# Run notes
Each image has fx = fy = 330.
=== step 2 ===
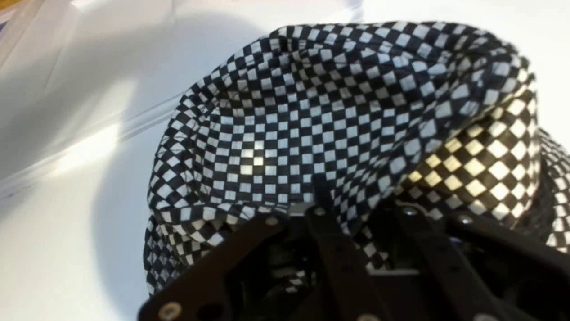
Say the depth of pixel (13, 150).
From where the picture was taken, pixel (13, 150) is about 45.7 cm away.
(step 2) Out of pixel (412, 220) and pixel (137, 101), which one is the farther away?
In terms of distance to the camera, between pixel (412, 220) and pixel (137, 101) the larger belongs to pixel (137, 101).
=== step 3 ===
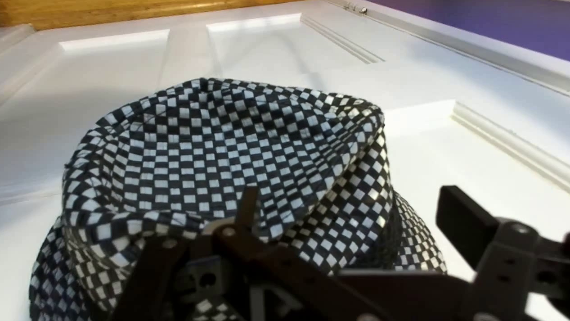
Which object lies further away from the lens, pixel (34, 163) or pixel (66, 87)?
Between pixel (34, 163) and pixel (66, 87), the object deeper in the scene is pixel (66, 87).
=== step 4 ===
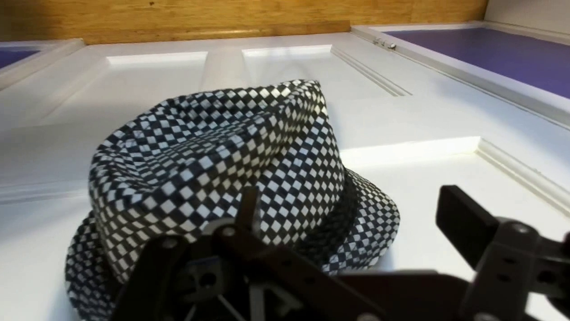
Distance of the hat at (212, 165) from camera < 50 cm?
Yes.
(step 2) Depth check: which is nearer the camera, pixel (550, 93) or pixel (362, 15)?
Of pixel (550, 93) and pixel (362, 15), the shallower in depth is pixel (550, 93).
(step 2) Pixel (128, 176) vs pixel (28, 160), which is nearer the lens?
Weighing pixel (128, 176) against pixel (28, 160) for camera distance, the nearer is pixel (128, 176).
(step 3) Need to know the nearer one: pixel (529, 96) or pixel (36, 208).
Measured from the camera, the closer of pixel (529, 96) and pixel (36, 208) is pixel (36, 208).
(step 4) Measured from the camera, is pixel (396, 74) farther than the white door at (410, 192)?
Yes.
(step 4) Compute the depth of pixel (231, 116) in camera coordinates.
Pixel (231, 116) appears at a camera distance of 26.5 cm.
